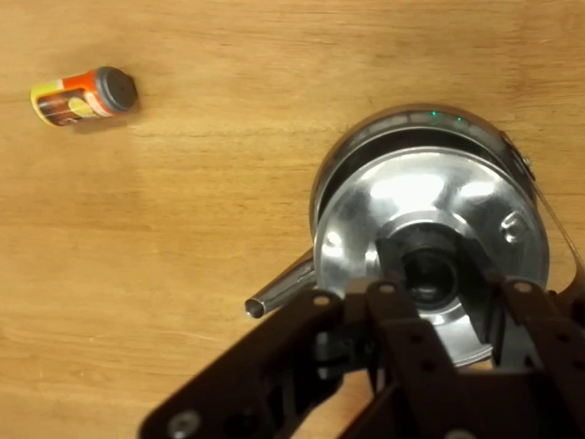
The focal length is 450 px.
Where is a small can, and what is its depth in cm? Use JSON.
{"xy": [73, 100], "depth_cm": 27.2}
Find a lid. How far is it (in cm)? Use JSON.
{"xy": [423, 183], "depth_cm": 17.5}
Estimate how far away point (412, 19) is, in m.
0.25
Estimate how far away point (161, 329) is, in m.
0.35
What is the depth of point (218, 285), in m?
0.33
